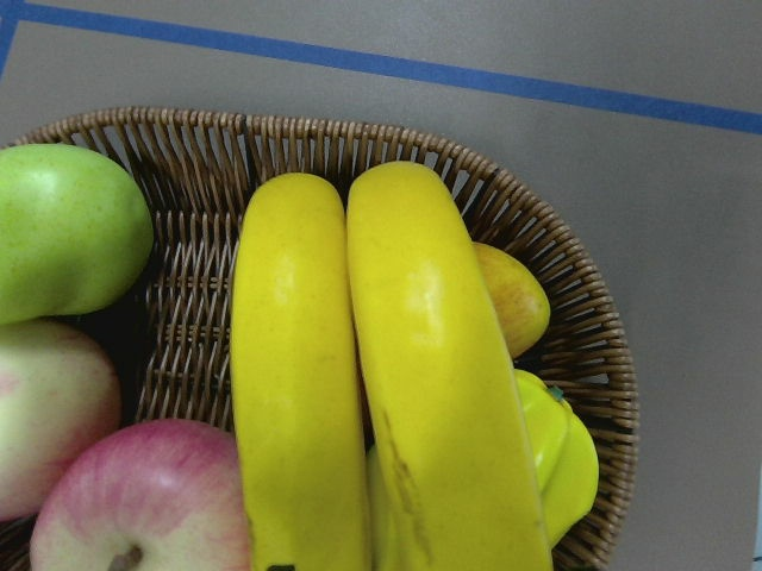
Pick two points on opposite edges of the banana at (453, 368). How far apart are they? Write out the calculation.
True span ≈ 3.7 cm
Opposite edges: (365, 384), (510, 359)
Span in the image = √((510 - 365)² + (384 - 359)²) = 147 px
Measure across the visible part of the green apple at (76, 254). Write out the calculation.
True span ≈ 6.6 cm
Opposite edges: (76, 146), (76, 314)
Span in the image = 314 - 146 = 168 px
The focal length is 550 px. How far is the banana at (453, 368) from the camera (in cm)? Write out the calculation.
Depth = focal length × true span / span in the image = 550 × 3.7 / 147 = 13.8 cm
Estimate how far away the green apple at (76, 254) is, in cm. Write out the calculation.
Depth = focal length × true span / span in the image = 550 × 6.6 / 168 = 21.6 cm
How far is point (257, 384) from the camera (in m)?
0.151
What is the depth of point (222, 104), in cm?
27.8
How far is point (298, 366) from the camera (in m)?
0.151
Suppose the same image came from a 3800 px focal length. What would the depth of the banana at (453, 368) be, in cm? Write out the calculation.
Depth = focal length × true span / span in the image = 3800 × 3.7 / 147 = 95.6 cm
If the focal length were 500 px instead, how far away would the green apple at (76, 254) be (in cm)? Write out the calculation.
Depth = focal length × true span / span in the image = 500 × 6.6 / 168 = 19.6 cm
